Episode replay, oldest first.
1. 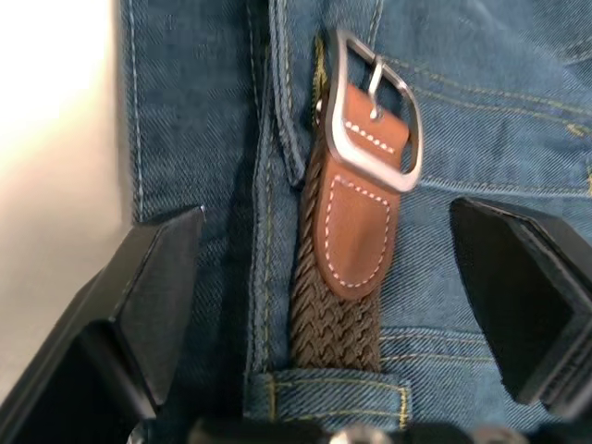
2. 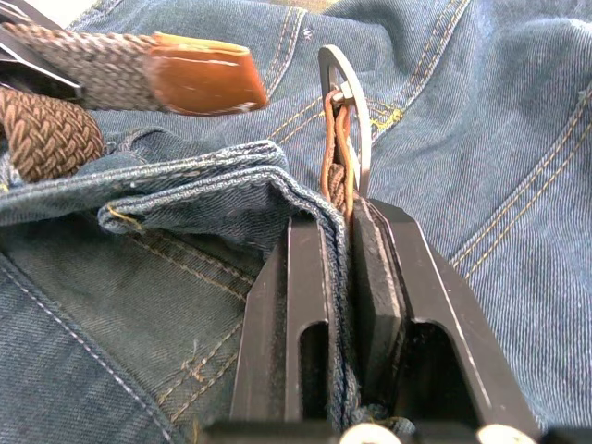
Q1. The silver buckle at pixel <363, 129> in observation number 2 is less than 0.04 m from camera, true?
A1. no

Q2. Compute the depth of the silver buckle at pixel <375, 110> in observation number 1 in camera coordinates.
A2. Around 0.109 m.

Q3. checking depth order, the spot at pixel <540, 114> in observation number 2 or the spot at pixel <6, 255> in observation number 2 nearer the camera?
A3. The spot at pixel <6, 255> in observation number 2, it seems.

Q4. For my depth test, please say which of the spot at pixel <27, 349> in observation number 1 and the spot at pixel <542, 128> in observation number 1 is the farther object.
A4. The spot at pixel <542, 128> in observation number 1 lies farther out.

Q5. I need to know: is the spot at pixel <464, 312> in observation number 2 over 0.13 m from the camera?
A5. no

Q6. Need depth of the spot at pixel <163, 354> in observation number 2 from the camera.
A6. That's 0.098 m.

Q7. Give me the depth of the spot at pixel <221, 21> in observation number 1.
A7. Looks like 0.111 m.

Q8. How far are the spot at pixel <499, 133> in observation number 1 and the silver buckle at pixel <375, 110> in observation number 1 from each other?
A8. About 0.069 m apart.

